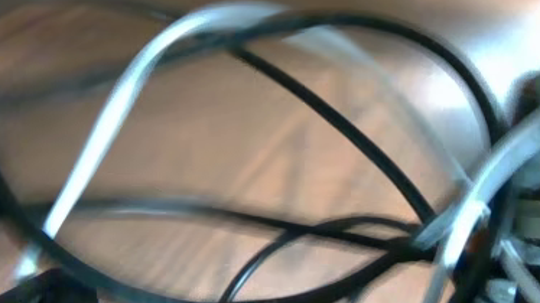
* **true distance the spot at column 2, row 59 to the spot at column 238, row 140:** 16 centimetres
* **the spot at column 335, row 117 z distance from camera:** 41 centimetres
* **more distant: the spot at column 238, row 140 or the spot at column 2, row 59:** The spot at column 238, row 140
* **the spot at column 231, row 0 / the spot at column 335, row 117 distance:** 14 centimetres
